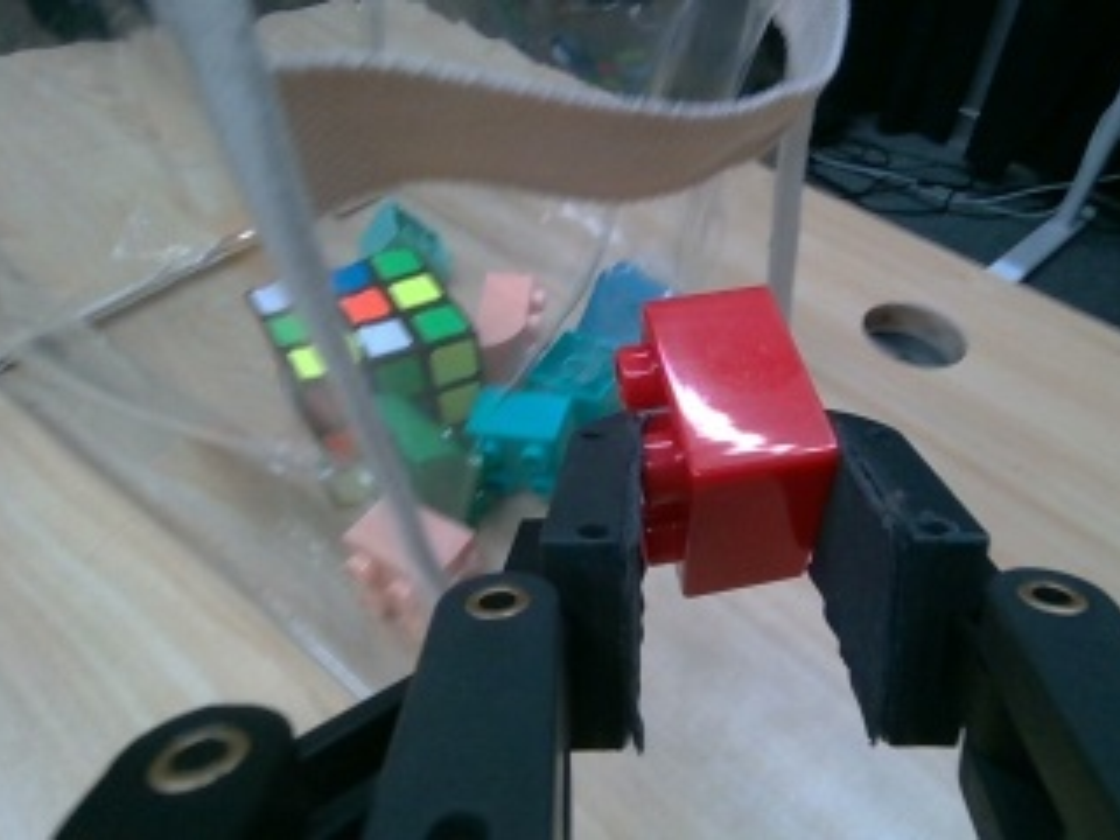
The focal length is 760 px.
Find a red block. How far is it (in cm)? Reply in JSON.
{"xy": [712, 376], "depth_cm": 10.1}
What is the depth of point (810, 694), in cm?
22.6
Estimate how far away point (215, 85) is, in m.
0.09
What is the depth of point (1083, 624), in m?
0.06
